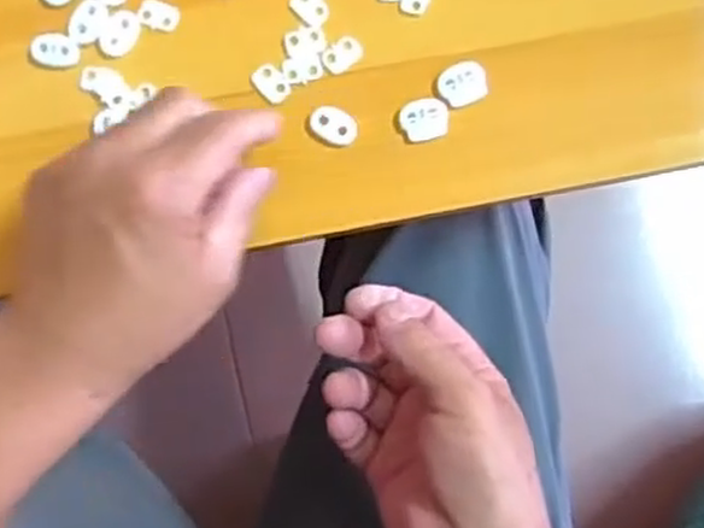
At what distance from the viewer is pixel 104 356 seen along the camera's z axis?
0.34m

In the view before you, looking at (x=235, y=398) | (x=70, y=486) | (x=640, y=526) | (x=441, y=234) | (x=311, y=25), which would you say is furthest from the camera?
(x=235, y=398)

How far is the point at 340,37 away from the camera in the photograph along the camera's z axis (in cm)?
43.0

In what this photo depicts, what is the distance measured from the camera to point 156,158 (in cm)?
33.5

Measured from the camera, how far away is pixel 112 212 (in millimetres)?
333

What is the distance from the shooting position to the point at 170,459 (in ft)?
2.89

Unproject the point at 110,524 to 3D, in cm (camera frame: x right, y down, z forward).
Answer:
(-14.6, 15.8, 54.4)

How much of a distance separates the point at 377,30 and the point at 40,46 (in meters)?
0.16

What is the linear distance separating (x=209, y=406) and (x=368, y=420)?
502mm

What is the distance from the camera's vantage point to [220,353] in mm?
900

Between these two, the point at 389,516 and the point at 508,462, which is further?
the point at 389,516

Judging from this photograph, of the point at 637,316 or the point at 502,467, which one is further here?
the point at 637,316

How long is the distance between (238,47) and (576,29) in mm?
163

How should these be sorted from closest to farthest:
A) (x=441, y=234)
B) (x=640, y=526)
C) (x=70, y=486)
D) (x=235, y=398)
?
1. (x=441, y=234)
2. (x=70, y=486)
3. (x=640, y=526)
4. (x=235, y=398)

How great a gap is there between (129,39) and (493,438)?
25.3 cm

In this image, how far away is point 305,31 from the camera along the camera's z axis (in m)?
0.43

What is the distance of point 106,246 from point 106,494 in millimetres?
276

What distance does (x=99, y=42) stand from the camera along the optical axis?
0.43 m

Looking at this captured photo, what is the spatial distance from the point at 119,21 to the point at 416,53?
0.14 m

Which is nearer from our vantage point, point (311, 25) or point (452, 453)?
point (452, 453)

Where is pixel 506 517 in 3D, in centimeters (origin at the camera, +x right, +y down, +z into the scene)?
(6.1, 10.0, 35.0)

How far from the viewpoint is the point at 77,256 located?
0.34 meters

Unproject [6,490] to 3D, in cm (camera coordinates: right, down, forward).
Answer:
(-13.2, 8.6, 34.5)
